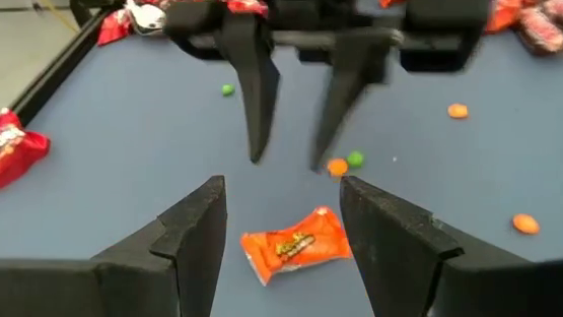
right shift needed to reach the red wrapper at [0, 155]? No
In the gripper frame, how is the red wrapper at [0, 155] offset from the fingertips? Left: 24.5 centimeters, down: 6.2 centimeters, forward: 18.0 centimeters
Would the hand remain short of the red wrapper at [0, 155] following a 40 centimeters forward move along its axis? No
